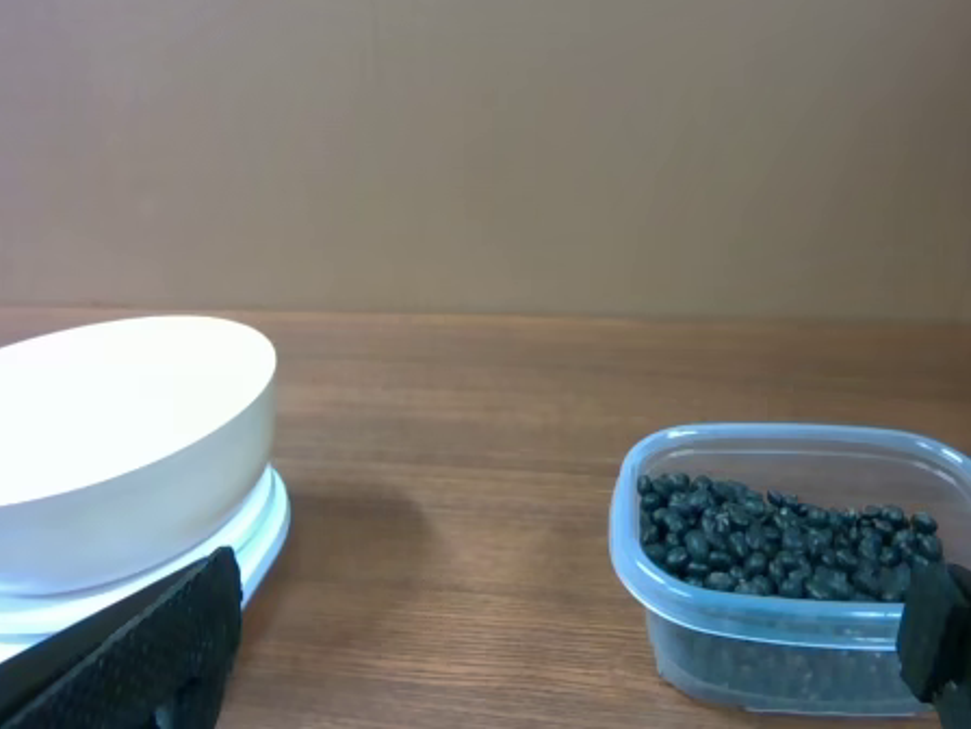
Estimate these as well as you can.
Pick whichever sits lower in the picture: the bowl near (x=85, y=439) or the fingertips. The fingertips.
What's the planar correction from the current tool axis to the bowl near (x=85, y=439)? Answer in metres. Left: 0.271 metres, down: 0.136 metres.
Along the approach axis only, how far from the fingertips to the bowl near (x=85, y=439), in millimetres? ~246 millimetres.
